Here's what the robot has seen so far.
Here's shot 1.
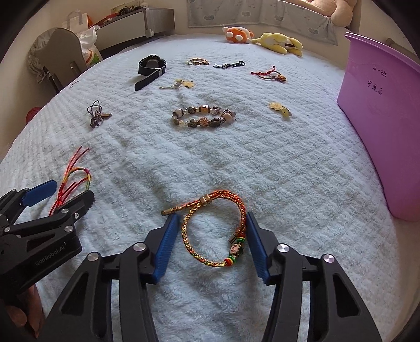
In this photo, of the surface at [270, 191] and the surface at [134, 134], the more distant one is the surface at [134, 134].
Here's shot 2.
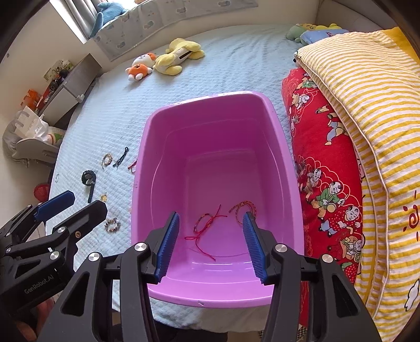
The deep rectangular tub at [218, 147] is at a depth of 43.2cm.
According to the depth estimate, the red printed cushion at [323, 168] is 21.1cm from the camera.
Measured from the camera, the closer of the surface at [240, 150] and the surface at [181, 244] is the surface at [181, 244].
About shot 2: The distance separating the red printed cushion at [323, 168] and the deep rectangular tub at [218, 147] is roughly 28.1cm.
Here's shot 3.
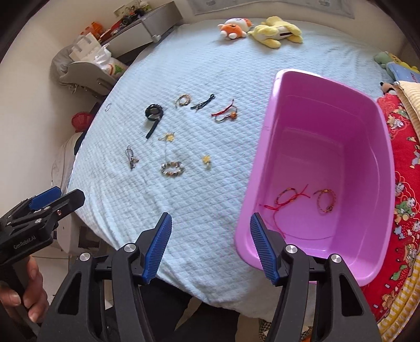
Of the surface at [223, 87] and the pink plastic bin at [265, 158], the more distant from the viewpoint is the surface at [223, 87].
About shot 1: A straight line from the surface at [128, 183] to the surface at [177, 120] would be 9.6cm long.
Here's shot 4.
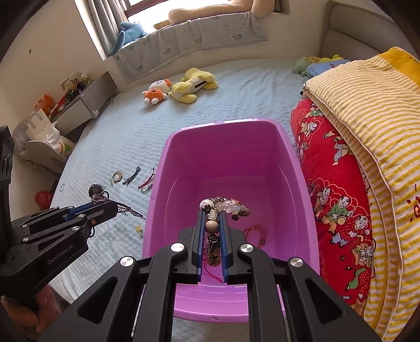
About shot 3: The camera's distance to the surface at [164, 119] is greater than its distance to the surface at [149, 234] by 44.6cm.
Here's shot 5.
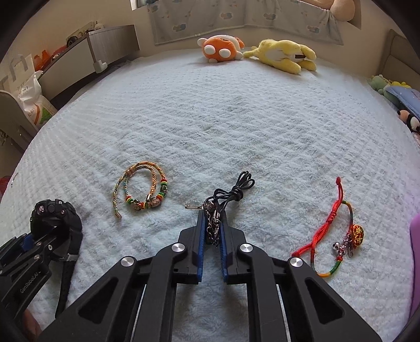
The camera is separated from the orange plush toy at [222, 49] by 37.2cm.
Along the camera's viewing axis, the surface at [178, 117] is 21.4cm out.
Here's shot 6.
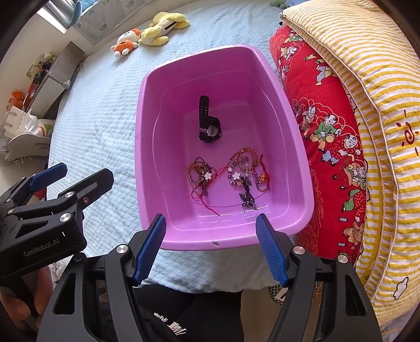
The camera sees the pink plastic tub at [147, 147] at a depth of 26.6cm.
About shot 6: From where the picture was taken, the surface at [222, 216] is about 38.9cm away.
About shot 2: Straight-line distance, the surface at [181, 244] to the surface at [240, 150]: 29.3cm.
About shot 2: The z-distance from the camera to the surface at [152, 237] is 9.2cm.
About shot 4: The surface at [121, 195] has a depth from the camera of 52.1cm.
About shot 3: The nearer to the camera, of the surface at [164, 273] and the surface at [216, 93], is the surface at [164, 273].
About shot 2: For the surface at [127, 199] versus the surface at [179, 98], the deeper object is the surface at [179, 98].
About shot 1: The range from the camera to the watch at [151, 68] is 27.6cm.
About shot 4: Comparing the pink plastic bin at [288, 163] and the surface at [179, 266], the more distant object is the pink plastic bin at [288, 163].
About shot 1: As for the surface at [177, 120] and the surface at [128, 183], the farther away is the surface at [177, 120].
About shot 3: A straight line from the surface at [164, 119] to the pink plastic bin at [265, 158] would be 44.8cm long.
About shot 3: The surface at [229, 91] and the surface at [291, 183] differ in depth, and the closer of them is the surface at [291, 183].
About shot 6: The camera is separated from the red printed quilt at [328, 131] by 19.3cm.
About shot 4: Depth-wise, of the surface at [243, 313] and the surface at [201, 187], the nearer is the surface at [243, 313].
